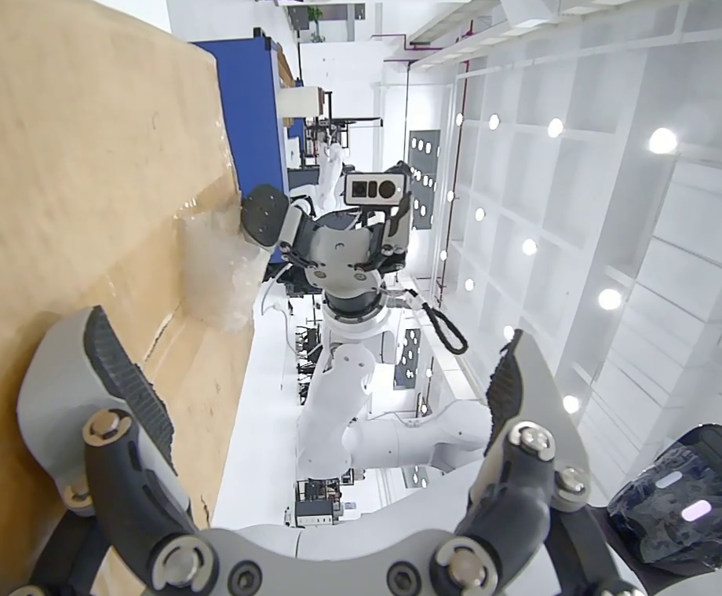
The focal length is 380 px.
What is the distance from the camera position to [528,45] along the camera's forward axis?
6111 millimetres

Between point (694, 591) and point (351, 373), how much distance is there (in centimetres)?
520.7

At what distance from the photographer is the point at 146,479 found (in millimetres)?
68

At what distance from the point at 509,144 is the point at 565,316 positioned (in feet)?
9.93

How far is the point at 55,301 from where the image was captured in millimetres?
89

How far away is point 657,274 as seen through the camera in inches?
179.91

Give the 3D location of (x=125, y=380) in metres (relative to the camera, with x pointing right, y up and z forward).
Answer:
(-0.058, -0.020, 0.086)

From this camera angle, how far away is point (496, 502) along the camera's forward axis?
0.07 metres

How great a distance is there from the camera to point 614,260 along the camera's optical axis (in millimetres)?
5104

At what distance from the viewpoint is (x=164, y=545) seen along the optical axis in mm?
60

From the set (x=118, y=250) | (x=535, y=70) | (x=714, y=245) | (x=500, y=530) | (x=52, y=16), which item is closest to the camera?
(x=500, y=530)

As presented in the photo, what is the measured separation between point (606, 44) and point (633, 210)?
210.4 centimetres

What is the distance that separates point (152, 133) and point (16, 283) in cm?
10.8

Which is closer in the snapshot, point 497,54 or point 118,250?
point 118,250

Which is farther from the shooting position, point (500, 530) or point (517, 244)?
point (517, 244)

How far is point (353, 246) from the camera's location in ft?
1.11

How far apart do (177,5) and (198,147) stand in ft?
10.29

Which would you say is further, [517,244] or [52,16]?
[517,244]

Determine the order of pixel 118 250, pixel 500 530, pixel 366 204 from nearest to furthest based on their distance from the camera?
pixel 500 530, pixel 118 250, pixel 366 204

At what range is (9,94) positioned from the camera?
0.252 feet

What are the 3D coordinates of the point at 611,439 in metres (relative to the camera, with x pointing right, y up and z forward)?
(3.320, -1.865, 5.041)

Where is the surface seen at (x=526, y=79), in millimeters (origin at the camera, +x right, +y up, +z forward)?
(2591, 3430, 6195)

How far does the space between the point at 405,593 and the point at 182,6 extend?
346.1 centimetres
